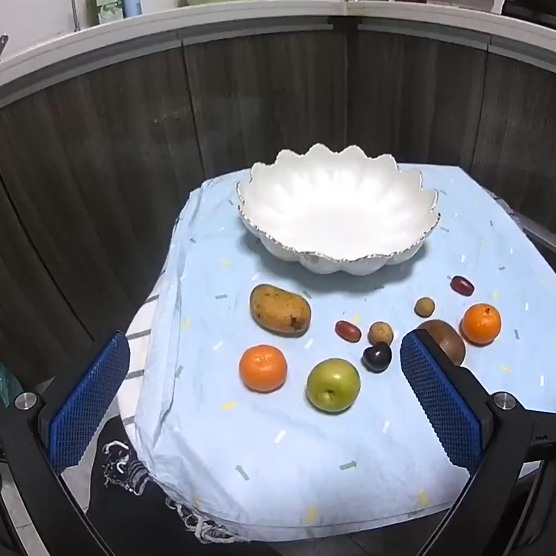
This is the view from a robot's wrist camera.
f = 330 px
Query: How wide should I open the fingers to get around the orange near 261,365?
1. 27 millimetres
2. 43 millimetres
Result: 2
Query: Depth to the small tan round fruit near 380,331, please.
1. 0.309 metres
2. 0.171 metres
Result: 1
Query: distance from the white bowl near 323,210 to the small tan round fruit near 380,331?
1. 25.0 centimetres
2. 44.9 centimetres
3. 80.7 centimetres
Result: 1
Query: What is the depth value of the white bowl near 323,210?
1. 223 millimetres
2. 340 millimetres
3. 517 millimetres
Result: 3
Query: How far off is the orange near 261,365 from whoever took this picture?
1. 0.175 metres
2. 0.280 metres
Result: 2
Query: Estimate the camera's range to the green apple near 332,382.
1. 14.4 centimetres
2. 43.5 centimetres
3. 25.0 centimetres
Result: 3
